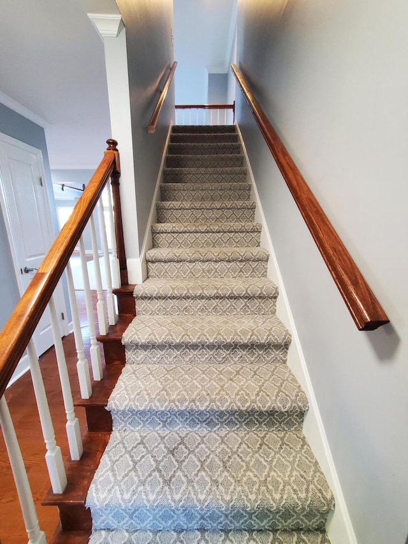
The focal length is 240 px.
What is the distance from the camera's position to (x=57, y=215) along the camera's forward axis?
10.5ft

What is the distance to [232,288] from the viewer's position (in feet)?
4.86

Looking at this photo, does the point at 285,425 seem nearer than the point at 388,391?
No

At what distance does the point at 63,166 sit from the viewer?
500 cm

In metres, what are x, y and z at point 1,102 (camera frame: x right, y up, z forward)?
(-1.71, 1.43, 2.00)

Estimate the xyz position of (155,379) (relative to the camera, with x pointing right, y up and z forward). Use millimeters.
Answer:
(-239, -531, 1172)

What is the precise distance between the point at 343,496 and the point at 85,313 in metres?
3.46

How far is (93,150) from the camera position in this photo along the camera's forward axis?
154 inches

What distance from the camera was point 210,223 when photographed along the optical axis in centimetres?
198

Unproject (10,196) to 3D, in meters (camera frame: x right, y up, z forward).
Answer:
(-1.75, 0.69, 2.14)

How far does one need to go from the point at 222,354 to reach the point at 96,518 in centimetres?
79

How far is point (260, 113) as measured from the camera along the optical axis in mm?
1569

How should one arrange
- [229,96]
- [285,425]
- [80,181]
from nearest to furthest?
[285,425], [229,96], [80,181]

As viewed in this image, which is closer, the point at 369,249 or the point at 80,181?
the point at 369,249

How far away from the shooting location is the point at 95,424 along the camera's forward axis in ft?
3.52

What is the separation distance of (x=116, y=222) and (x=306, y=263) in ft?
3.72

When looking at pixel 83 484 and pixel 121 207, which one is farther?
pixel 121 207

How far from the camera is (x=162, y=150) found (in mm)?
2607

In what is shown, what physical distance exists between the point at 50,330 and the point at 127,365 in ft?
6.68

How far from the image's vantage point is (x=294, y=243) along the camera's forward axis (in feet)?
4.09

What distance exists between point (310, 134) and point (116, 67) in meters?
1.10

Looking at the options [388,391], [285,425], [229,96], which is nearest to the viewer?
[388,391]

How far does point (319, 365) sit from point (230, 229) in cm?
121
